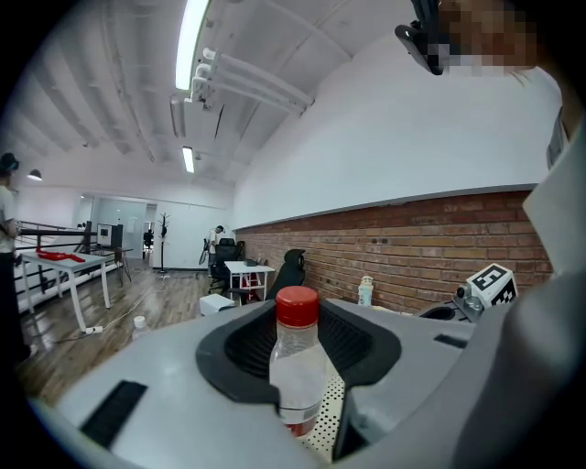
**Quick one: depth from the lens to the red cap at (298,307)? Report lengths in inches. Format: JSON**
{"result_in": 3.5}

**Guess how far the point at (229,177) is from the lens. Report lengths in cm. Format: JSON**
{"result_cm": 427.0}

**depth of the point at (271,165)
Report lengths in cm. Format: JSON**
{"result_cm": 211.4}

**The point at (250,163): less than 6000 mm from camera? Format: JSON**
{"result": true}

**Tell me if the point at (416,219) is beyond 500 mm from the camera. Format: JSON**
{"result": true}

